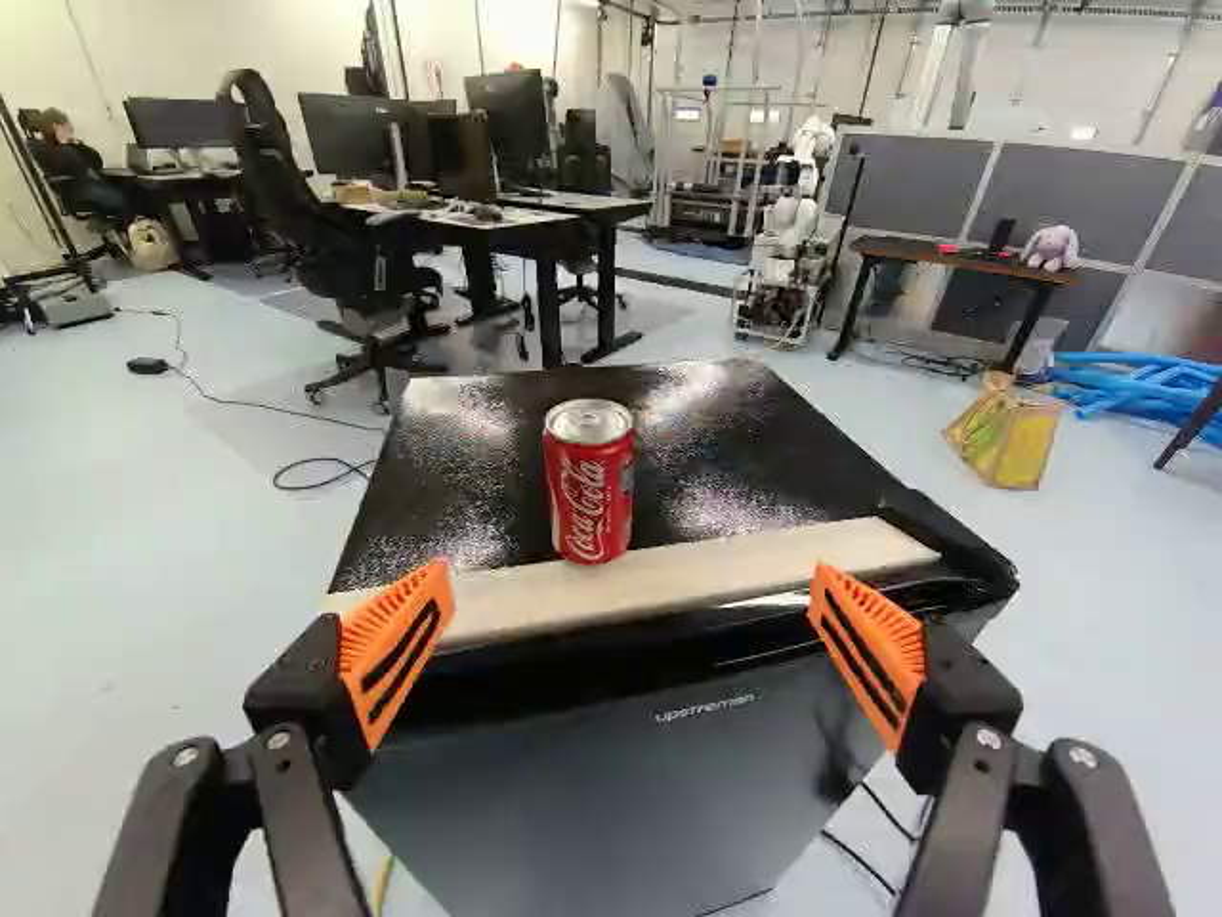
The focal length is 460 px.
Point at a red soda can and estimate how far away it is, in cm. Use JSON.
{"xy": [590, 486], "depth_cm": 27.8}
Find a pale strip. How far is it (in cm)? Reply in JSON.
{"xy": [669, 585], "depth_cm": 30.8}
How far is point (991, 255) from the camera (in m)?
2.555
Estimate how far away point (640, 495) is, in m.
0.399
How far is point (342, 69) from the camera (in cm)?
448.0
